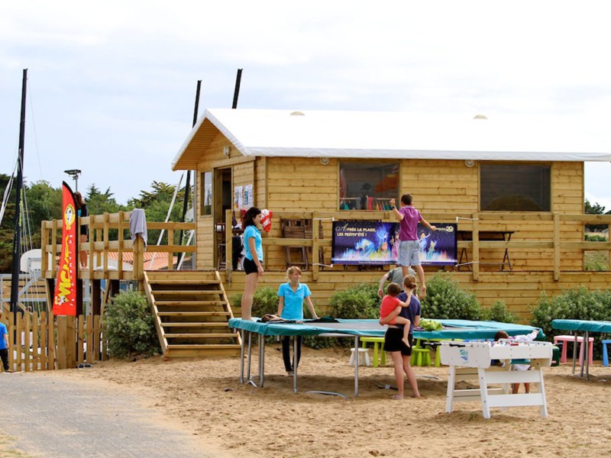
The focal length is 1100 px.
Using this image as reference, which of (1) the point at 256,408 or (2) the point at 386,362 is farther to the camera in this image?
(2) the point at 386,362

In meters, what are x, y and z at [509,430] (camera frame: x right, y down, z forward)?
(1.90, 1.88, 10.20)

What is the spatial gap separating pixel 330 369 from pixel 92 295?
27.5ft

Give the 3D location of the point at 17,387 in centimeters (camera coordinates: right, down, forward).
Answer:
(-386, 212, 1467)

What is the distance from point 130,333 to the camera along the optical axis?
18156 millimetres

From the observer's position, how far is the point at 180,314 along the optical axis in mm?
18219

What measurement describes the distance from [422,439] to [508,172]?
13233mm

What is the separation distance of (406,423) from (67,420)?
3.55 meters

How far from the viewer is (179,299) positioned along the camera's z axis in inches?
760

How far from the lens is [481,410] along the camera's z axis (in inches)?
464

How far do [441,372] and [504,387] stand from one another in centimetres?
458

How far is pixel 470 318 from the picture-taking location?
19062mm

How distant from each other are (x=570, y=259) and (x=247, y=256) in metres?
9.68

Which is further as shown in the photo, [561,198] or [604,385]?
[561,198]

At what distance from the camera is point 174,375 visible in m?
15.7

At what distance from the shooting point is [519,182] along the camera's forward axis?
2262cm

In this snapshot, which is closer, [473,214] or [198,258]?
[473,214]

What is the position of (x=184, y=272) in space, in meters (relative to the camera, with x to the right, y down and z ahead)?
(-2.14, 0.78, 19.41)

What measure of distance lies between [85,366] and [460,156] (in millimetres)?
8348

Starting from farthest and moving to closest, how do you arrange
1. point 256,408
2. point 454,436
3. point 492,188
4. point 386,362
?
point 492,188, point 386,362, point 256,408, point 454,436

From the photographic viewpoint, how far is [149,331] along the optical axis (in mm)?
18141

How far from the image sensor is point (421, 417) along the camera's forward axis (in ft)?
37.8

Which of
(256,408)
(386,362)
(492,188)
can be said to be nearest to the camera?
(256,408)
